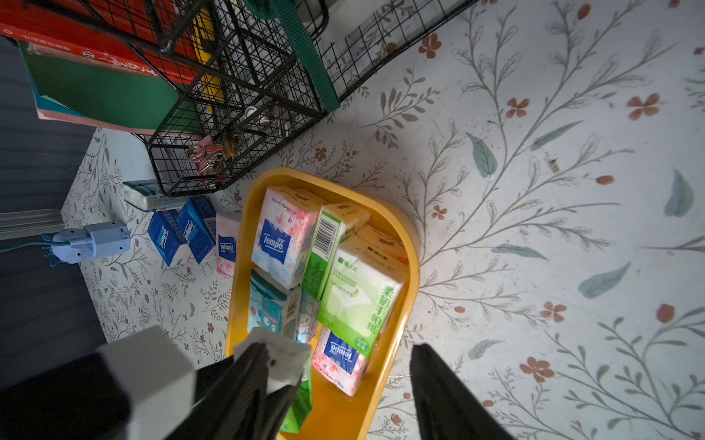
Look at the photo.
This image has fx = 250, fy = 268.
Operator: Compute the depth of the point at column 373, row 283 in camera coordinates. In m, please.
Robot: Looks like 0.180 m.
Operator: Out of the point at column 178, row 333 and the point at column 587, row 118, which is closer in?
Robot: The point at column 587, row 118 is closer.
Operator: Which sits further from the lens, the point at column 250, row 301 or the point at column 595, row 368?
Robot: Looks like the point at column 250, row 301.
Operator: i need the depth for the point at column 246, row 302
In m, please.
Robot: Roughly 0.253 m.
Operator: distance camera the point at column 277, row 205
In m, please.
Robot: It's 0.220 m away.
